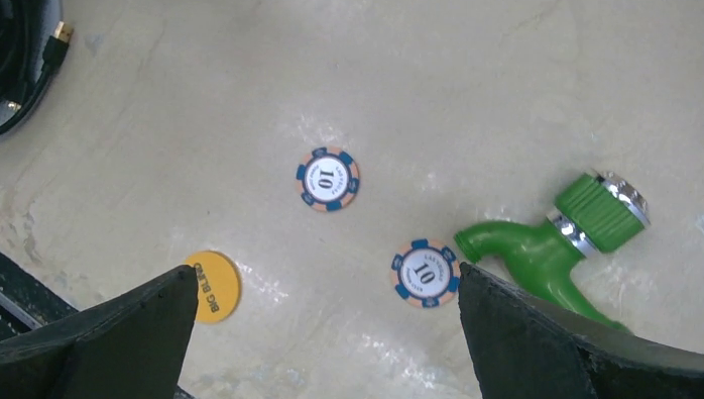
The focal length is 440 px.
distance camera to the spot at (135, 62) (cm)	31
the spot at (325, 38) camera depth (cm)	28
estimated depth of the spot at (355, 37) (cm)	27
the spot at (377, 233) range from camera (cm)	27
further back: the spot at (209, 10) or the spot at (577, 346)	spot at (209, 10)
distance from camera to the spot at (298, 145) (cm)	28
